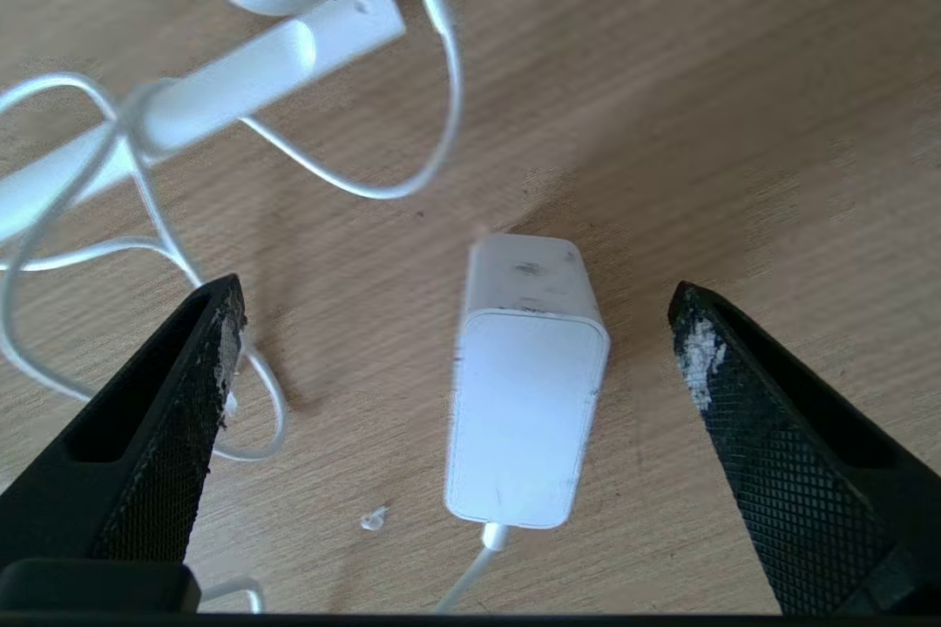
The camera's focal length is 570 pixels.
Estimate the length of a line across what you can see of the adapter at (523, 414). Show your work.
Real span ≈ 6.6 cm
Edges: (508, 525), (548, 238)
Apparent span = √((548 − 508)² + (525 − 238)²) = 290 px
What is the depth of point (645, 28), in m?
0.141
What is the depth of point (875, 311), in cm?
14.6
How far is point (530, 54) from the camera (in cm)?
14.5
